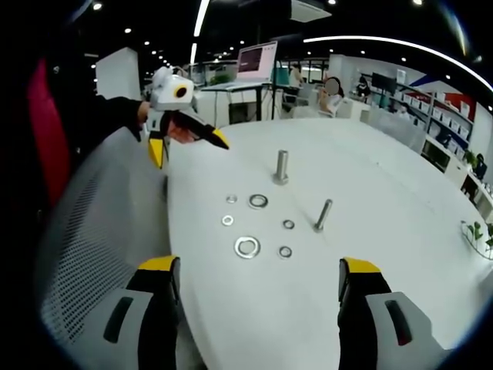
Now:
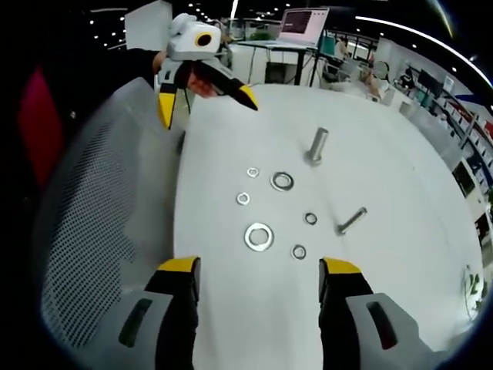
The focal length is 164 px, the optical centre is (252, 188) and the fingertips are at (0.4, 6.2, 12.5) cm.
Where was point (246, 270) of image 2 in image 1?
[241, 275]
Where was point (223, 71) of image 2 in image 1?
[197, 118]
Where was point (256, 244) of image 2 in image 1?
[246, 253]
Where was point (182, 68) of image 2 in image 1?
[164, 117]
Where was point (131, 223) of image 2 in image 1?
[130, 251]
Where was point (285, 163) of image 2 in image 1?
[257, 187]
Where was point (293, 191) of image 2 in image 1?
[269, 207]
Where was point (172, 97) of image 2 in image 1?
[160, 142]
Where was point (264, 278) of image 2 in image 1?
[258, 279]
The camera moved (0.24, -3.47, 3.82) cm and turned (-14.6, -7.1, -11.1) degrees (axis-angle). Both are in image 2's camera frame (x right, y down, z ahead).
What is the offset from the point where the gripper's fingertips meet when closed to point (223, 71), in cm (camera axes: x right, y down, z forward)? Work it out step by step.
Same point in image 1: (197, 118)
Lens distortion: too large to triangulate
Depth ≈ 21.1 cm
Right of the camera ≈ -4.8 cm
Down from the camera ≈ -18.9 cm
From the fingertips = (right, down, depth) - fingertips = (-4.8, -18.9, 21.1) - (0.4, 6.2, 12.5) = (-5.2, -25.1, 8.6) cm
Between the fingers? no
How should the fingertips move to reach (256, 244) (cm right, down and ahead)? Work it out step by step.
Same point in image 1: (246, 253)
Lens distortion: small
Corrected for the turn = (246, 253) rotated by (14.6, 7.1, 11.1) degrees = (258, 208)
Shift in y = 208 - 244 = -36 px
Pixels from centre = 208 - 188 = 20 px
Depth = (focal length · move down - pixels from centre · move ahead) / shift = (164 · (-3.47) - 20 · 3.82) / (-36) = (-569.08 - 76.4) / (-36) = -645.48 / (-36) = 17.9 cm
Right of the camera ≈ 0.4 cm
Down from the camera ≈ 6.3 cm
From the fingertips = (right, down, depth) - fingertips = (0.4, 6.3, 17.9) - (0.4, 6.2, 12.5) = (0.0, 0.1, 5.4) cm
Between the fingers? no
